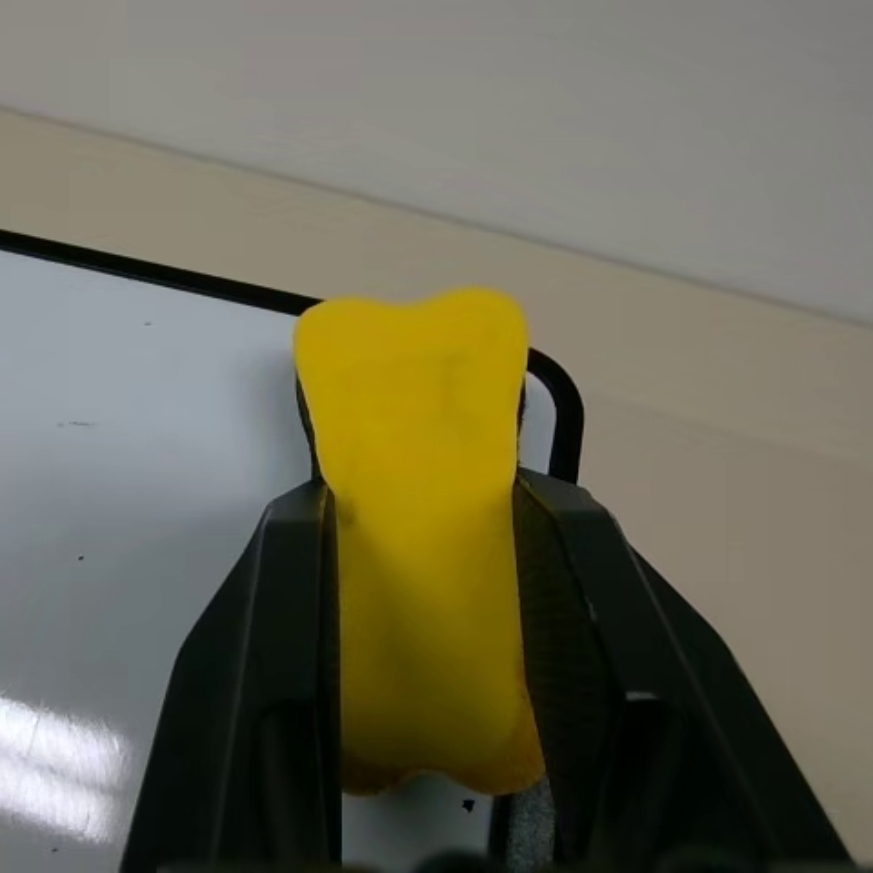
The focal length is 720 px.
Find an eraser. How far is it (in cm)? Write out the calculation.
Position in the image: (424, 528)
Edge pixels: (409, 303), (430, 773)
Size in pixels = sqrt((430 - 409)**2 + (773 - 303)**2) = 470 px
True size ~ 6.7 cm
Depth = focal length * true size / size in pixels = 720 * 6.7 / 470 = 10.3 cm
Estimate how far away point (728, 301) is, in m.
0.18
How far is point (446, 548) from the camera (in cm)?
9.4
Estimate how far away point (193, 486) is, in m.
0.12
